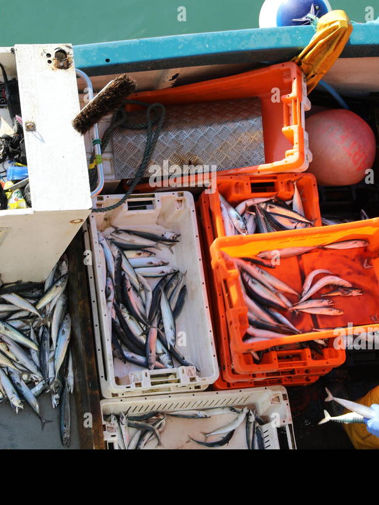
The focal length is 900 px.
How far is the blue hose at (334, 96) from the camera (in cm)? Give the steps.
Edges: (320, 80), (349, 109)
True size across the view: about 29.7 cm
Size in pixels = sqrt((349 - 320)^2 + (109 - 80)^2) = 41 px
Distance from the camera = focal length * true size / size in pixels = 900 * 29.7 / 41 = 652.0 cm
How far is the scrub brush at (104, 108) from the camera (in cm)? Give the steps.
Edges: (77, 131), (131, 78)
True size across the view: about 38.0 cm
Size in pixels = sqrt((131 - 77)^2 + (131 - 78)^2) = 76 px
Distance from the camera = focal length * true size / size in pixels = 900 * 38.0 / 76 = 450.0 cm
